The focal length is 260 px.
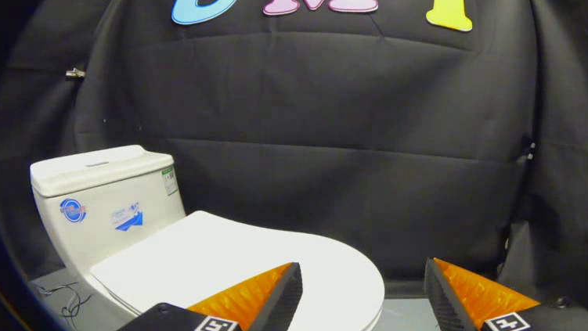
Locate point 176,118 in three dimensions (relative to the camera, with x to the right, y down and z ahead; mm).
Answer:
(-412, -174, 803)

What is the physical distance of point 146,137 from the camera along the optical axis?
2.747ft

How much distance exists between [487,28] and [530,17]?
0.855ft

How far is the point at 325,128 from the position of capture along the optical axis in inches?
28.71

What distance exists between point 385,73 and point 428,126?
0.725ft

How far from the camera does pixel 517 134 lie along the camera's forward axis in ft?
1.972

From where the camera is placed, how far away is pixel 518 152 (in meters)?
0.612

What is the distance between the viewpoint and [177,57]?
2.530 feet

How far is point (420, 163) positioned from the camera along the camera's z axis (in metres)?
0.693

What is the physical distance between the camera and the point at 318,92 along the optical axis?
714mm

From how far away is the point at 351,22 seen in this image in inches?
25.68

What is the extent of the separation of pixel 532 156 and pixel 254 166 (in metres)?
0.938

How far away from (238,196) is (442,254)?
737 mm

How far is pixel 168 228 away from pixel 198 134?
0.410m

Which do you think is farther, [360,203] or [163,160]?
[360,203]

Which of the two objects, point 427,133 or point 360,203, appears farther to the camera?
point 360,203

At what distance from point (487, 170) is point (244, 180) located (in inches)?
30.79

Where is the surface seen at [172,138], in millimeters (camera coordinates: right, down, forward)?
(-428, -101, 816)

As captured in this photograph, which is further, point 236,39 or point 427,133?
point 236,39

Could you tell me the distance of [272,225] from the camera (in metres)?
0.817

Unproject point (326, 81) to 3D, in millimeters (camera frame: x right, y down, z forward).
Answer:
(85, -277, 704)
